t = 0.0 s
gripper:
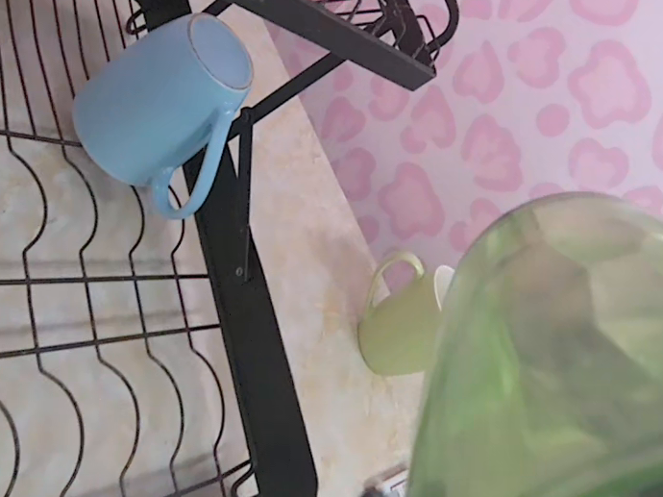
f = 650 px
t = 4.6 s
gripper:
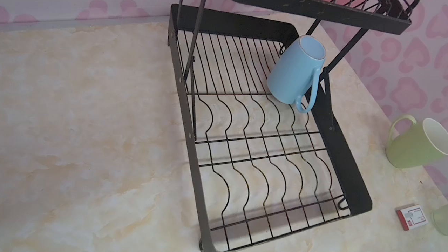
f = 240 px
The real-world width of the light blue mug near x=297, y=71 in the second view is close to 84 mm.
